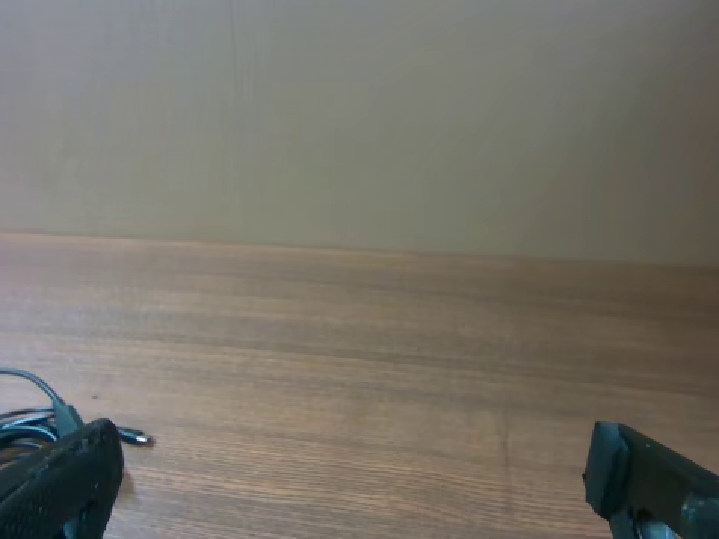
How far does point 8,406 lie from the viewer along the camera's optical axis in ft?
1.219

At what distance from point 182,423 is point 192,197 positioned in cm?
35.8

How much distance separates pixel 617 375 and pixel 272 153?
0.440 meters

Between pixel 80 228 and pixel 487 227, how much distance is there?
54.9 cm

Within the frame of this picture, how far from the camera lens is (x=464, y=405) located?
377 millimetres

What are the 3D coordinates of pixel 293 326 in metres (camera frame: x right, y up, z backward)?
(-0.063, -0.055, -0.476)

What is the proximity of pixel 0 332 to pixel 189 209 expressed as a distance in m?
0.257

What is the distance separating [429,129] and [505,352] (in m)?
0.272

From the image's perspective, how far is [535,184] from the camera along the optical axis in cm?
57.5

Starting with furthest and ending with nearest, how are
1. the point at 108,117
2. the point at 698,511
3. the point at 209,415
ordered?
the point at 108,117, the point at 209,415, the point at 698,511

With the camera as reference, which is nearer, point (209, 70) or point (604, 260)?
point (209, 70)

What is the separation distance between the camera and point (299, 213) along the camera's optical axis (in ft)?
2.064

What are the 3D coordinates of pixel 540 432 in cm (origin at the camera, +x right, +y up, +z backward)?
(13.0, -11.8, -35.2)

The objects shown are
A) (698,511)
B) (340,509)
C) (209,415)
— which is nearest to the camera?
(698,511)

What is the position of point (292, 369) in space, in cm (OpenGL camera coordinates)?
(-5.7, -8.5, -41.7)

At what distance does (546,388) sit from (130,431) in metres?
0.318

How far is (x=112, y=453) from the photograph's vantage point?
0.092m

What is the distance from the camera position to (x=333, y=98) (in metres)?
0.561

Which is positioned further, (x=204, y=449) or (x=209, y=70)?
(x=209, y=70)

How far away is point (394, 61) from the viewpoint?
1.757 ft

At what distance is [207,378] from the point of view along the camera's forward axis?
404mm

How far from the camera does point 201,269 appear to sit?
58.4 centimetres
